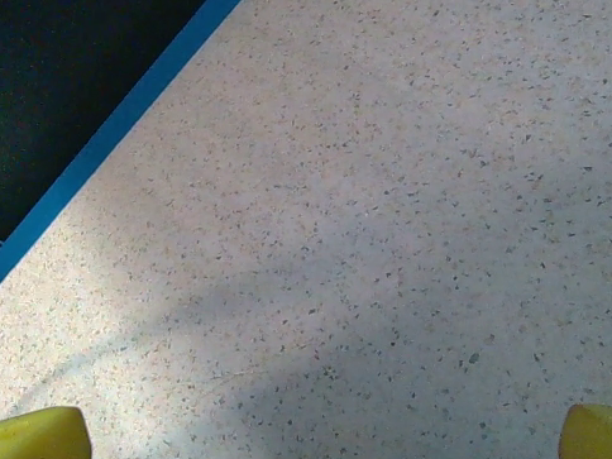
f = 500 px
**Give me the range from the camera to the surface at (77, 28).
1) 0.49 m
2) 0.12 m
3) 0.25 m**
1

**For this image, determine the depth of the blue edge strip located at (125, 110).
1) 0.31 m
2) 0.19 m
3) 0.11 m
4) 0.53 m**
4

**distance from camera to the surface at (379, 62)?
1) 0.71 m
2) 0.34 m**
2

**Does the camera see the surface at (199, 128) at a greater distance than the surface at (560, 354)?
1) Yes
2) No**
1

